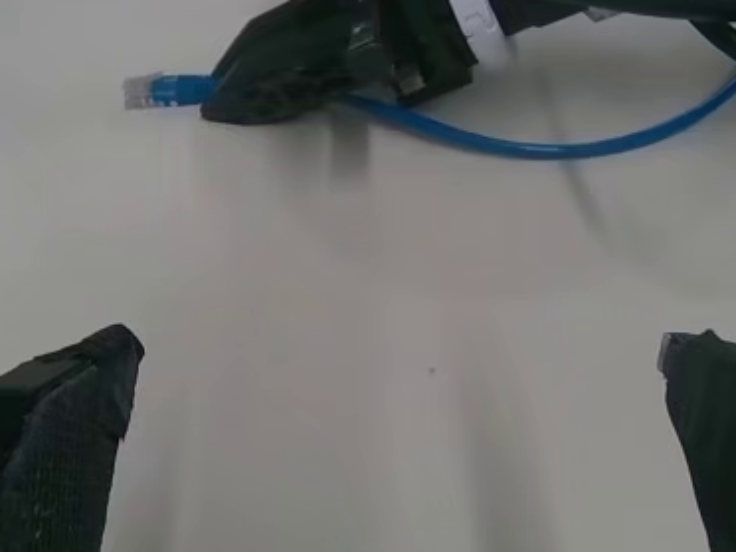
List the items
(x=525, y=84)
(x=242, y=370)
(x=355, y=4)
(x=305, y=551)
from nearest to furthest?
(x=305, y=551), (x=242, y=370), (x=355, y=4), (x=525, y=84)

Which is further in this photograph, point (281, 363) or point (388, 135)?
point (388, 135)

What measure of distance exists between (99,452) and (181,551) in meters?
0.104

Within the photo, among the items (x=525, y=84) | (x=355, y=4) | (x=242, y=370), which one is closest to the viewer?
(x=242, y=370)

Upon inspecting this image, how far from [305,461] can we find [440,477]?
1.32 inches

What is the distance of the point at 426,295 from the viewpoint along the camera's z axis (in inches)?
9.14

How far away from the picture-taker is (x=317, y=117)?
0.292 metres

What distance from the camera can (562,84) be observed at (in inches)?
11.90

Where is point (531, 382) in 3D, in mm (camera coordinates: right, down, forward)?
(44, 29, 210)

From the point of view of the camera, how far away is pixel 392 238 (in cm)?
24.9

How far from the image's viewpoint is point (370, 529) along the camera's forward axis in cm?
18.3

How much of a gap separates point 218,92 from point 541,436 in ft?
0.564

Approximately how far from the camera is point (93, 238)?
0.257 meters

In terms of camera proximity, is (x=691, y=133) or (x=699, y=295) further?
(x=691, y=133)

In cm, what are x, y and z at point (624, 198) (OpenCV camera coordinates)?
(8.3, -2.5, 25.8)

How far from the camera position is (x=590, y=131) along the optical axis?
283mm

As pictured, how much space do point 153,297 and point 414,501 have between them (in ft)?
0.337

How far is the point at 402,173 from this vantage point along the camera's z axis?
0.269 metres

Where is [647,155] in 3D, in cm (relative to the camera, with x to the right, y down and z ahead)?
(9.6, -4.1, 27.2)

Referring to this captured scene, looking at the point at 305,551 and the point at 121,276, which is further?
the point at 121,276

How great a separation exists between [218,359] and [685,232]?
149 mm

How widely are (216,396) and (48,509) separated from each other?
139 millimetres

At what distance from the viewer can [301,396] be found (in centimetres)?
20.9
